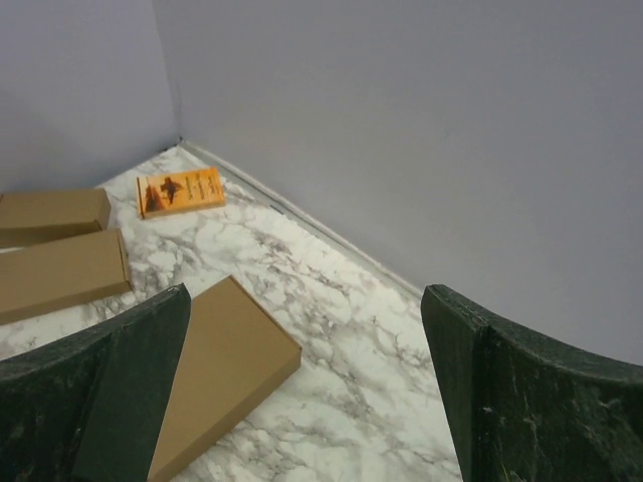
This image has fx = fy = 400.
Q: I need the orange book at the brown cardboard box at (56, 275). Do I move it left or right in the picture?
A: Left.
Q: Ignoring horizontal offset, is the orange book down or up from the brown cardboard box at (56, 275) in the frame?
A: Up.
